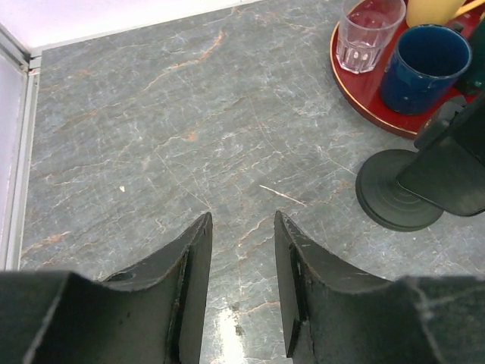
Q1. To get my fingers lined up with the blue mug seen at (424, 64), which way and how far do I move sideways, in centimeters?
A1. right 25.6

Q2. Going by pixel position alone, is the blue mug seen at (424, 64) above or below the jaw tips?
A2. Above

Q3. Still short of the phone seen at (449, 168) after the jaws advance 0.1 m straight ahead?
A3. No

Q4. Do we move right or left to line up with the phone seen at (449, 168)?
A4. right

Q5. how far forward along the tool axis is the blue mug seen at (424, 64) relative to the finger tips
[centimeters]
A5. 31.6

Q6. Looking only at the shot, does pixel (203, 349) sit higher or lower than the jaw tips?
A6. Lower

